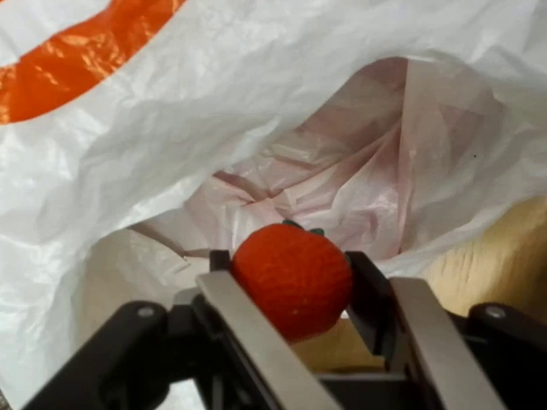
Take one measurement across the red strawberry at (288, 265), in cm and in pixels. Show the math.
Physical size ≈ 4.0 cm
Endpoints: (258, 229), (336, 322)
Size in the image = √((336 − 258)² + (322 − 229)²) = 121 px
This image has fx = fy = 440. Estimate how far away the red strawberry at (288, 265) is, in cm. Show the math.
Distance from the camera = focal length × physical size ÷ size in the image = 440 × 4.0 ÷ 121 = 14.5 cm
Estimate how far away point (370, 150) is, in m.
0.270
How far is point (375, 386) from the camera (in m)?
0.093
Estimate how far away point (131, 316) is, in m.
0.112
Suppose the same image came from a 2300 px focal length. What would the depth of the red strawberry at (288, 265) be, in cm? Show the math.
Distance from the camera = focal length × physical size ÷ size in the image = 2300 × 4.0 ÷ 121 = 76.0 cm
